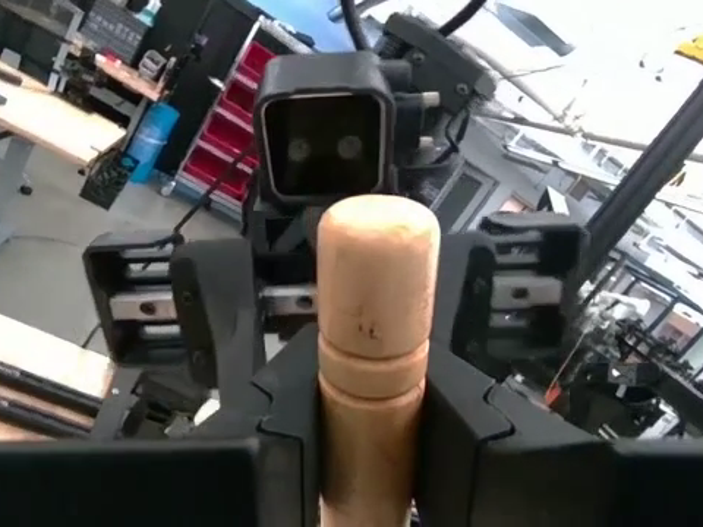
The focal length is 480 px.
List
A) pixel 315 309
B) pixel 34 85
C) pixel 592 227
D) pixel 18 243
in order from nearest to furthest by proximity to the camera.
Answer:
pixel 315 309 < pixel 592 227 < pixel 34 85 < pixel 18 243

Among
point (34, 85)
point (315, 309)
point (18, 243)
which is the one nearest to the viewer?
point (315, 309)

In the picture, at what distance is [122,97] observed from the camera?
12.473ft

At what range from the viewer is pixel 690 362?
443.7 centimetres

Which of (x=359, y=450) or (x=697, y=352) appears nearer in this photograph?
(x=359, y=450)

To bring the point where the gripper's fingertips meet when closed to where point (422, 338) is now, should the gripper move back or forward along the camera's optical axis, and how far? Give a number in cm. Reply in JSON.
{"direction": "back", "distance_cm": 4.1}

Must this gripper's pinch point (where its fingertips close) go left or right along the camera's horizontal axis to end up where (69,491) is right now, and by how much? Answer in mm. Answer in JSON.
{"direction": "left", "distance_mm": 23}

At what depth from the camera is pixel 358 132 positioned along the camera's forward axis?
17.2 cm

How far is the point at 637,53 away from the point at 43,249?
14.469 feet

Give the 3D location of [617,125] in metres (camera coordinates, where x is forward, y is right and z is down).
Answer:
(4.616, 2.477, -1.294)

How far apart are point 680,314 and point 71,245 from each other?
5.131m

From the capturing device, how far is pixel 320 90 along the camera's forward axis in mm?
159

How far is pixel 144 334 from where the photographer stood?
188 mm

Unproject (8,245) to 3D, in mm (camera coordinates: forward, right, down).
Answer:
(2235, -1719, -92)

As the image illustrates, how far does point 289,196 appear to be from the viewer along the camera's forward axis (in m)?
0.184

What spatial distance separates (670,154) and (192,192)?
4348 millimetres

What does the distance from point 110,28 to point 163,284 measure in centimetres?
488.3

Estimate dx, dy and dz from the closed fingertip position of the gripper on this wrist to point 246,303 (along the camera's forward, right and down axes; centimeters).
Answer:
(4.5, -3.6, -0.7)

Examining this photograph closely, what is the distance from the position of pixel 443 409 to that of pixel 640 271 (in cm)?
545.1

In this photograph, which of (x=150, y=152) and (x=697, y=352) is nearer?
(x=150, y=152)

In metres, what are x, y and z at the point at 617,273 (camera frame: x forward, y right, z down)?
(4.873, 2.618, 0.096)

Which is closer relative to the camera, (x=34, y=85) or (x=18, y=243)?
(x=34, y=85)

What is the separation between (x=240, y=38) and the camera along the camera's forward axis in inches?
167.09

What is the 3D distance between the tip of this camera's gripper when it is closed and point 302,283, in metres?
0.081

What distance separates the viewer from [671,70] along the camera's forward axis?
374.5 cm

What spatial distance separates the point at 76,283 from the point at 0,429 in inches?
81.77

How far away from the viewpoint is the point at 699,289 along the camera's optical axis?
4625 millimetres
